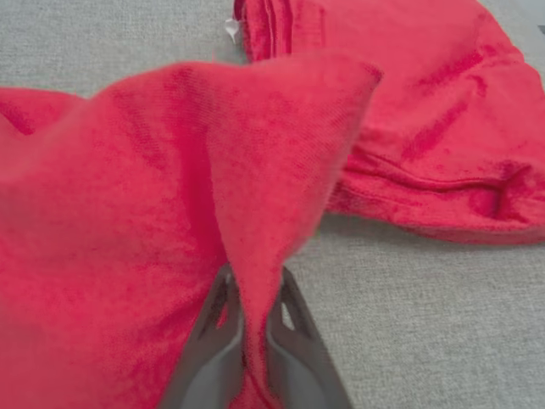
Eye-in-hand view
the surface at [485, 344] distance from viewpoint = 17.5 centimeters
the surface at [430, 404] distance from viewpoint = 15.9 centimeters
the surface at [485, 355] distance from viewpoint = 17.2 centimeters
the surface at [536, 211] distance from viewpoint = 17.1 centimeters
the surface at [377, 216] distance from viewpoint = 16.7 centimeters
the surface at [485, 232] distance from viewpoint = 17.7 centimeters
